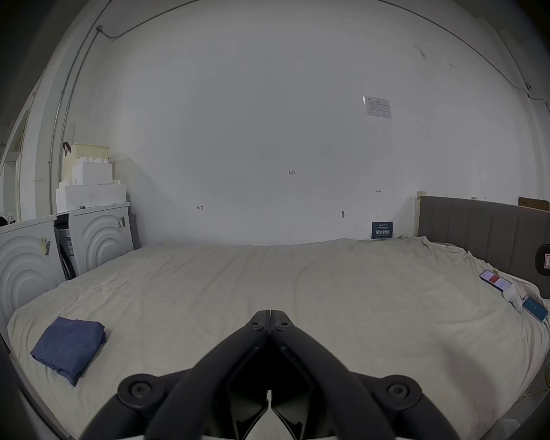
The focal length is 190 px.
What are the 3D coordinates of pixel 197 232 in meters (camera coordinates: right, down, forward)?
(-0.558, 0.088, 1.279)

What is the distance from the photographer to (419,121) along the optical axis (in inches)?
42.56

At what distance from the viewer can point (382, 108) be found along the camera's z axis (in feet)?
3.59

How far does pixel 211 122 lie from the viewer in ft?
3.85

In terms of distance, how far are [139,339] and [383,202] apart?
57.62 inches

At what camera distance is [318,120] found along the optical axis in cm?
114.1

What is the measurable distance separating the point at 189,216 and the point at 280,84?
1.16 meters

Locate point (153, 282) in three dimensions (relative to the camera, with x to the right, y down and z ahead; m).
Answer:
(-0.480, 0.240, 0.611)

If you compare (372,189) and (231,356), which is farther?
(372,189)

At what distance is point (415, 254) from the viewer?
77.5 cm

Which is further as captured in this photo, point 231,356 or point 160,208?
point 160,208

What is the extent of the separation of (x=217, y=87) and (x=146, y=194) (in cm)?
98.7

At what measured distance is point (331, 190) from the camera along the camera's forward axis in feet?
3.94

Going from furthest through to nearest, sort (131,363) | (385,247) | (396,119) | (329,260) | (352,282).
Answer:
1. (396,119)
2. (385,247)
3. (329,260)
4. (352,282)
5. (131,363)

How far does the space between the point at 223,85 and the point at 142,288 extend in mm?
1380

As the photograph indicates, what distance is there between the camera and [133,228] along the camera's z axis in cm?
130.2

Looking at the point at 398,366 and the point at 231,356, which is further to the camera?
the point at 398,366

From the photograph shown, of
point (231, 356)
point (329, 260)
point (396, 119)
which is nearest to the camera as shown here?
point (231, 356)

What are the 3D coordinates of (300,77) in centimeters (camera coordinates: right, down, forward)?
(18.7, -102.7, 109.6)

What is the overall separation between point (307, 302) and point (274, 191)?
83.6 centimetres

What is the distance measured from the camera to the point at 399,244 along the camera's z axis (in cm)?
97.7

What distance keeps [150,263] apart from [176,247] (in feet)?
1.18

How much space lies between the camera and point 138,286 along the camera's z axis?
0.56 meters
